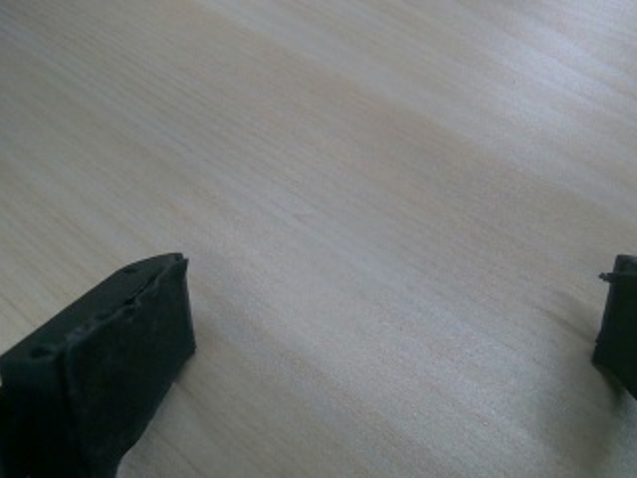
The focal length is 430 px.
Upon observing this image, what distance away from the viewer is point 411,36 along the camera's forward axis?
145 millimetres

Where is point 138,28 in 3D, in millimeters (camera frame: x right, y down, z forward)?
(-62, -73, 154)

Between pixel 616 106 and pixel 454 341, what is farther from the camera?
pixel 616 106

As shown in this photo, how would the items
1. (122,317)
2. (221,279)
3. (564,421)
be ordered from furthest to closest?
(221,279) > (564,421) > (122,317)

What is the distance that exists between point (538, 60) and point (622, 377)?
0.106 m

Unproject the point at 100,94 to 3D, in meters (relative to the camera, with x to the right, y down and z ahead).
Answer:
(-0.068, -0.045, 0.141)

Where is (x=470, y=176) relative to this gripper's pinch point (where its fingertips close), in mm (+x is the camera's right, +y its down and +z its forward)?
(24, -24, 7)

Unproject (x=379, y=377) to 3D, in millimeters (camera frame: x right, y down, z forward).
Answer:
(14, 31, 96)

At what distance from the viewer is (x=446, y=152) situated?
0.122m

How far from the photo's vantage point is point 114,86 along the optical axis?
142 mm

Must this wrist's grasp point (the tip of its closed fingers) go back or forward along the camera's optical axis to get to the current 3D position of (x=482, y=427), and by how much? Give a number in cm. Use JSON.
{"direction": "back", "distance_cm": 2.2}

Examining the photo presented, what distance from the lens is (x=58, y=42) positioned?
153mm

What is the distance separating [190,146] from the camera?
12.9cm

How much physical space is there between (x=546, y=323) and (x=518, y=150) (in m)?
0.052

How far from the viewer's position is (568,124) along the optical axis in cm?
12.4

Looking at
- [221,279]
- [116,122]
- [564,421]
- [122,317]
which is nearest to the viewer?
[122,317]

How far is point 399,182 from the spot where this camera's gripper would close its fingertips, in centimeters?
2.4

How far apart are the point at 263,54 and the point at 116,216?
0.230ft

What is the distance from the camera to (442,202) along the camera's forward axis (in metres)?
0.115

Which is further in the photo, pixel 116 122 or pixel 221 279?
pixel 116 122

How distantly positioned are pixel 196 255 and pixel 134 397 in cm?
4.9

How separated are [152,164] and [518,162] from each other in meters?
0.104

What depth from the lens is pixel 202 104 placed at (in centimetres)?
13.6

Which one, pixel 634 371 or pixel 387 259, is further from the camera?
pixel 387 259

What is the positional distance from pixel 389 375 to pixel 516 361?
0.029 metres

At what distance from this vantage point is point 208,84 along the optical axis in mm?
140

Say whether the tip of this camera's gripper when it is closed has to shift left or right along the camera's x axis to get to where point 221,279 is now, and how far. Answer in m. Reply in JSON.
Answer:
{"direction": "left", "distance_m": 0.042}
